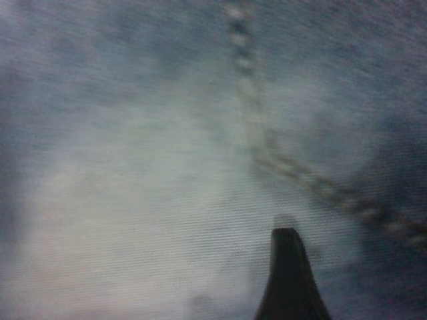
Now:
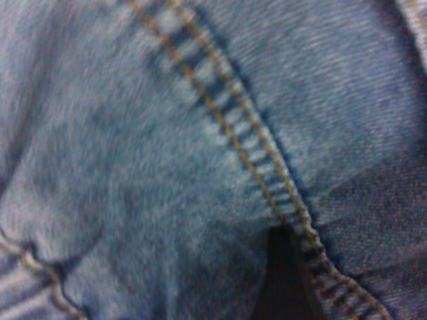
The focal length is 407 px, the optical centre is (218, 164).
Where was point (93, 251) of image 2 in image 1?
out of view
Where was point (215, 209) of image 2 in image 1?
out of view
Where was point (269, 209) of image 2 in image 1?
out of view
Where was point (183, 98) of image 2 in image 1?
out of view
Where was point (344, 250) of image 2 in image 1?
out of view
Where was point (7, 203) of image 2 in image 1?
out of view
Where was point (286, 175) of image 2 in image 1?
out of view
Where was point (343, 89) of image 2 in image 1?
out of view
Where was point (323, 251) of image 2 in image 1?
out of view
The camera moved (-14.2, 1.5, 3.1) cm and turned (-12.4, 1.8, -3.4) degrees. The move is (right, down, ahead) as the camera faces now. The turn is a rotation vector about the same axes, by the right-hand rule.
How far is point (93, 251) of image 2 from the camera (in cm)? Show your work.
In image 1: out of view, so can't triangulate
Depth ~ 12.8 cm
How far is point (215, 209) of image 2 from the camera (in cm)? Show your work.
In image 1: out of view, so can't triangulate
Depth ~ 12.1 cm
